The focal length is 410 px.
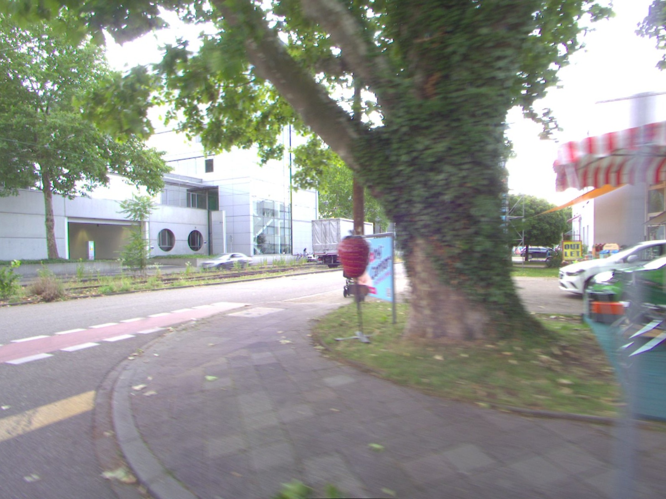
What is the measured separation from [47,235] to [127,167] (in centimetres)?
990

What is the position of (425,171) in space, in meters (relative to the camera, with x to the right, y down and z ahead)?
(1.05, -0.85, 4.58)

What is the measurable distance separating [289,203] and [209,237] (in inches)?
437

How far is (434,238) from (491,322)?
46.7 inches

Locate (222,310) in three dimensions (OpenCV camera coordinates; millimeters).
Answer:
(-2763, 1482, 10334)

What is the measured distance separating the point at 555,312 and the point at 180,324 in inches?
318

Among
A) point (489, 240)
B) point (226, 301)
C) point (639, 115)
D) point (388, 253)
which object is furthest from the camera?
point (226, 301)

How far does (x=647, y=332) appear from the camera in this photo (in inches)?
206

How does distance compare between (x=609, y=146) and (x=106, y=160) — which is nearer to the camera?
(x=609, y=146)

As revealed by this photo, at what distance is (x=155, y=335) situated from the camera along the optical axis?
7.58m

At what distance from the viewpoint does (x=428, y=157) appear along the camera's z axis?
4286 mm

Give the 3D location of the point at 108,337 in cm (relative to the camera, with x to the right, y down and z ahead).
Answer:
(-393, 149, 728)

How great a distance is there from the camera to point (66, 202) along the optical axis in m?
36.4

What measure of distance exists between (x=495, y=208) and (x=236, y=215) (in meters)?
46.2

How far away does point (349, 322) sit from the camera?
757cm

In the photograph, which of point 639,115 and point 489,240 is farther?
point 489,240

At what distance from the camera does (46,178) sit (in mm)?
29801

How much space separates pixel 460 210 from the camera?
4.52 meters

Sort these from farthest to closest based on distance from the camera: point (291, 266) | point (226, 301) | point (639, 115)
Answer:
point (291, 266) → point (226, 301) → point (639, 115)

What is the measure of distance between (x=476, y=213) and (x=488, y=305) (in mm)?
1161

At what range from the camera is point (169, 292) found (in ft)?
50.1

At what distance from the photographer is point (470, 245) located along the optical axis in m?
4.61

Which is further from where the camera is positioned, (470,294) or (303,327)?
(303,327)
